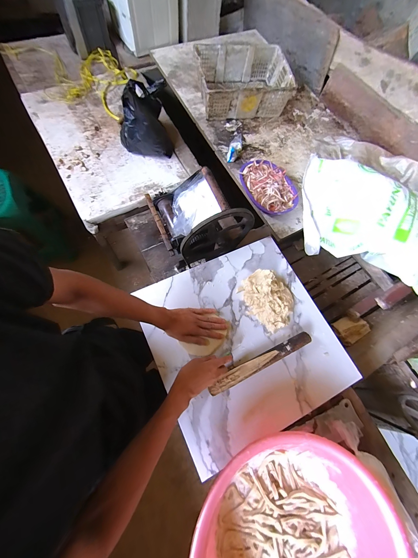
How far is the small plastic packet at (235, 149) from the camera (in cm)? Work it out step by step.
Endpoints: (239, 132), (231, 163)
True span: about 15.6 cm
Span in the image = sqrt((239 - 231)^2 + (163 - 132)^2) = 32 px
Focal length: about 230 px
Depth = focal length * true span / span in the image = 230 * 15.6 / 32 = 112.1 cm
